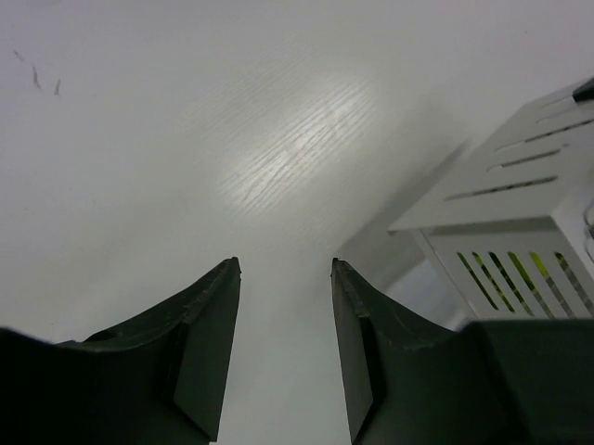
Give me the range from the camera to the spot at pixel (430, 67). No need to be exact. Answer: 38 centimetres
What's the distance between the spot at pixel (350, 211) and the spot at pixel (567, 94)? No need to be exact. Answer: 19 centimetres
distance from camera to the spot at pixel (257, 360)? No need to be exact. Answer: 32 centimetres
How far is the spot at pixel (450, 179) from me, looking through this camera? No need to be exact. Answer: 27 centimetres
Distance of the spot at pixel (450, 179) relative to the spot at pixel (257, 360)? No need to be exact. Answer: 22 centimetres
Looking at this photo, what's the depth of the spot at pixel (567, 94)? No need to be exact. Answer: 28 centimetres
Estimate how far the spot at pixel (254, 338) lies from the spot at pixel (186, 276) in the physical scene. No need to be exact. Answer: 8 centimetres
